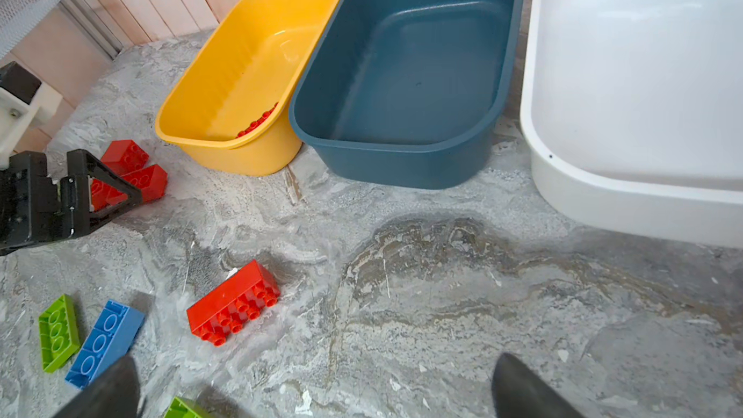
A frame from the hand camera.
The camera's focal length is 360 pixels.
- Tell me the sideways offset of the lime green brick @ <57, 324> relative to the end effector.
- left: 26.4cm
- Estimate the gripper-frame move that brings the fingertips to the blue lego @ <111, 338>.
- left: 18.5cm; down: 17.9cm; forward: 16.0cm
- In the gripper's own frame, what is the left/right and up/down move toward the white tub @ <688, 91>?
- right: 26.1cm; up: 2.1cm
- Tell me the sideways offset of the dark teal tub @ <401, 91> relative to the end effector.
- right: 8.1cm
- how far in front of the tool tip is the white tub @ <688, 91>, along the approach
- 19.1cm
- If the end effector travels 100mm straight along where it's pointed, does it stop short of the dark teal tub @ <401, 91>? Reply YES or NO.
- YES
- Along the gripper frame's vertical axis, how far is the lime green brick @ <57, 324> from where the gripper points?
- down: 20.3cm
